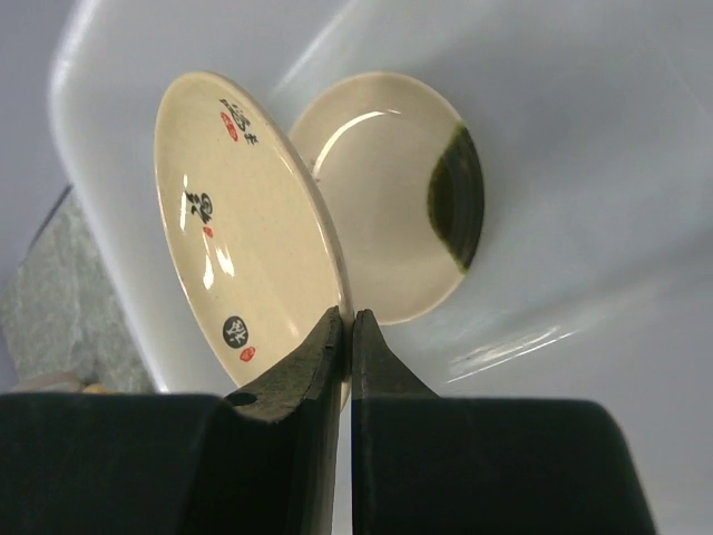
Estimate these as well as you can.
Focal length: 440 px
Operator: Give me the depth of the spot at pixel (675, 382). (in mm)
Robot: 209 mm
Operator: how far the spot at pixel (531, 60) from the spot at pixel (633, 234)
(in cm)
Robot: 10.0 cm
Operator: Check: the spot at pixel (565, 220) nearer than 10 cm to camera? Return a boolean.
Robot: False
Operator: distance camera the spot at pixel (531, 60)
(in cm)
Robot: 22.1 cm
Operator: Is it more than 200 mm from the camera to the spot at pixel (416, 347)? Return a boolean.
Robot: True
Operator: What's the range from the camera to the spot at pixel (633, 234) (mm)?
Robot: 209 mm
